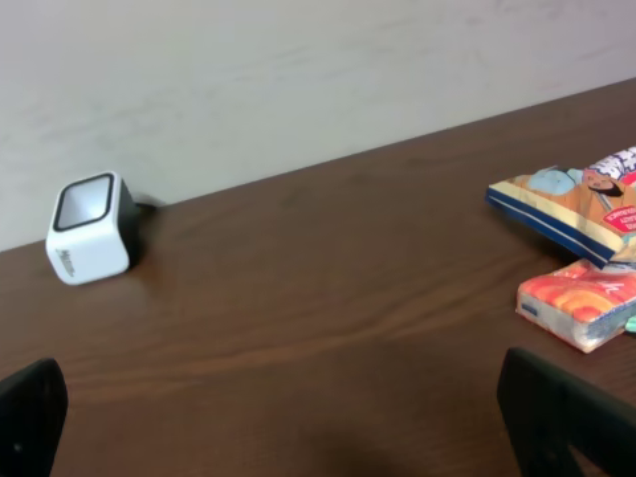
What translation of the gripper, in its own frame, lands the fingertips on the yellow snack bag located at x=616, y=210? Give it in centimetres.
Right by 22.1 cm / down by 2.7 cm / forward by 18.8 cm.
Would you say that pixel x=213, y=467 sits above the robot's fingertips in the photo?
No.
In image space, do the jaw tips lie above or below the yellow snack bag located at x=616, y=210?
Below.
